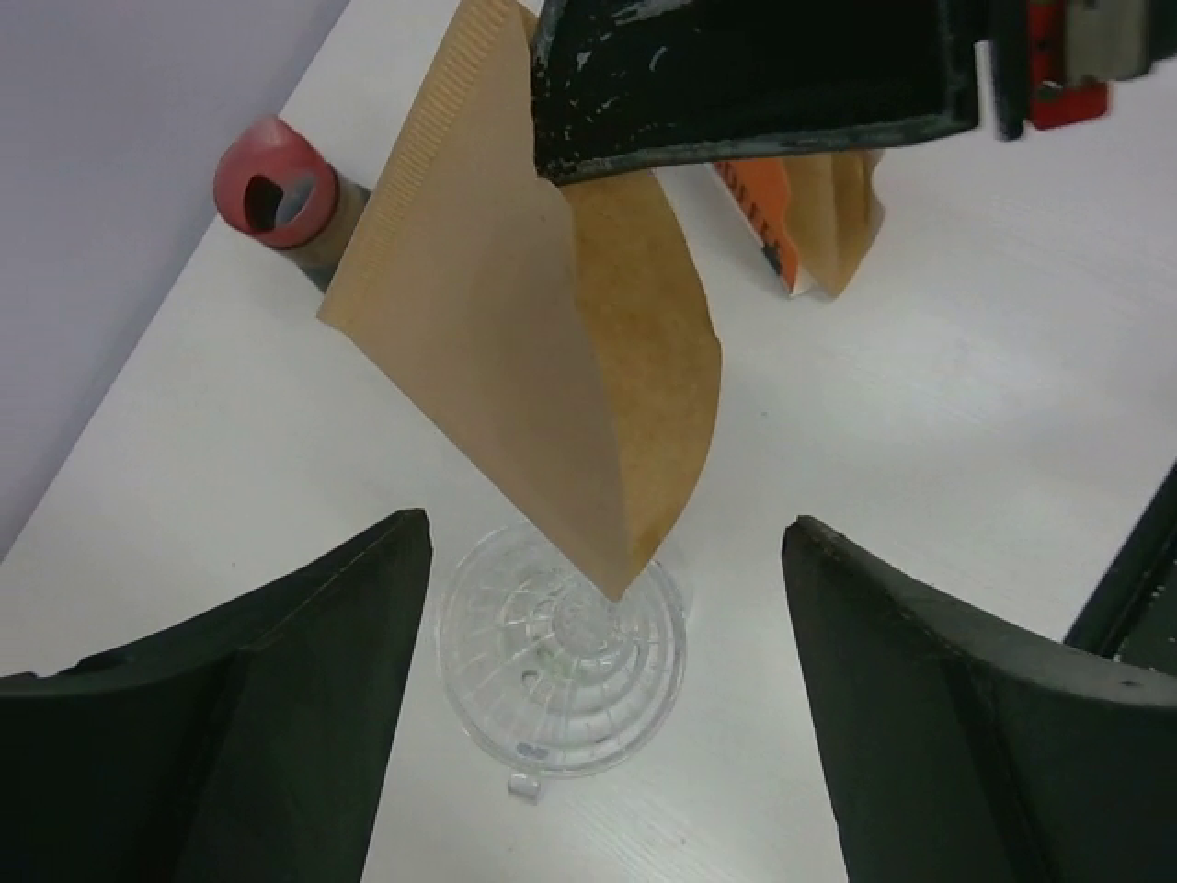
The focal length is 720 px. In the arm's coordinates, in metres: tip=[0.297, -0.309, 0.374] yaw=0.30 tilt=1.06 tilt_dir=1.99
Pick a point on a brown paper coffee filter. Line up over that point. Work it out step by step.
Brown paper coffee filter: at (585, 276)
Going straight down, the gripper lands at: (710, 558)
Gap right in the picture ~ 0.000 m
Gap up in the picture ~ 0.050 m
Picture right, in the arm's axes = (cos(yaw), sin(yaw)) = (cos(0.30), sin(0.30)) = (0.955, 0.296)
Picture up, in the arm's axes = (-sin(yaw), cos(yaw)) = (-0.296, 0.955)
Move = gap right * picture right + gap up * picture up = 0.000 * (0.955, 0.296) + 0.050 * (-0.296, 0.955) = (-0.015, 0.048) m
Goal = tip + move = (0.297, -0.309) + (-0.015, 0.048) = (0.282, -0.261) m
Length of the move = sqrt((-0.015)**2 + 0.048**2) = 0.050 m
Lined up before the move (within 0.02 m)? 0.050 >= 0.02, so no
